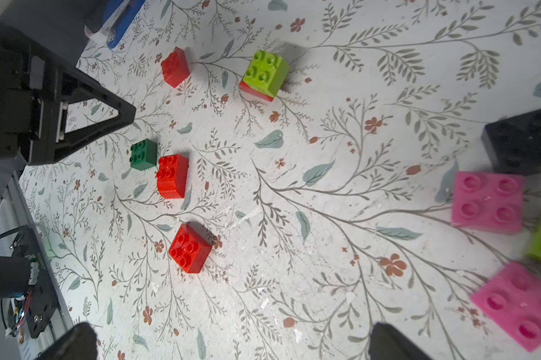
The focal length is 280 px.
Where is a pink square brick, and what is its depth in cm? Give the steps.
Location: (487, 202)
Endpoints: (485, 231), (491, 173)
Apparent size = √((491 − 485)² + (231 − 173)²) = 58 px
Real size ≈ 3.3 cm
Distance = focal length × real size ÷ apparent size = 280 × 3.3 ÷ 58 = 15.9 cm
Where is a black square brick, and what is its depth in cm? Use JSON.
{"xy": [529, 140], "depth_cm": 16.8}
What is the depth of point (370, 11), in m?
0.265
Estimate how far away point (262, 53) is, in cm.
27.0
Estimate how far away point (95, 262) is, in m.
0.415
